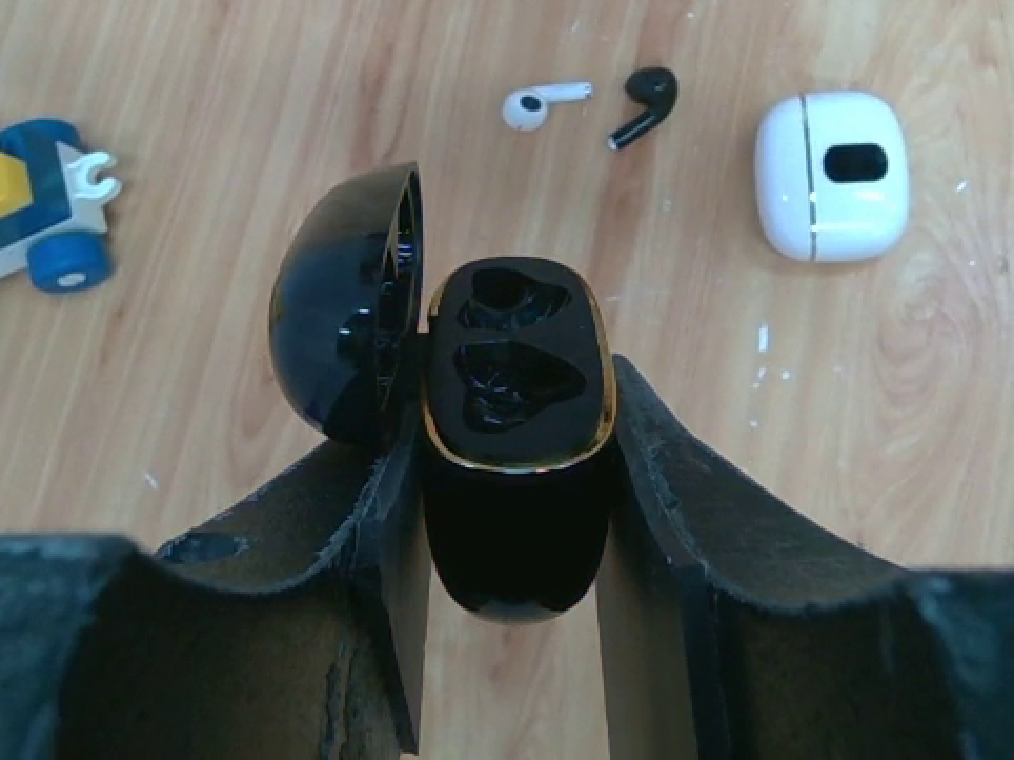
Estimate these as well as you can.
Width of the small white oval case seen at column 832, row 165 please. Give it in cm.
That'd be about 4.4 cm.
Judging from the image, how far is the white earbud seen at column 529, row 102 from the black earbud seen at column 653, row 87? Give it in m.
Looks like 0.043 m.
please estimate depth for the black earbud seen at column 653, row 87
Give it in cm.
30.5 cm, roughly.
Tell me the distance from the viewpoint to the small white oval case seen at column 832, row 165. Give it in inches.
Depth: 10.8 in.
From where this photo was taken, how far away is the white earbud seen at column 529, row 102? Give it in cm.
The white earbud seen at column 529, row 102 sits about 31.7 cm away.
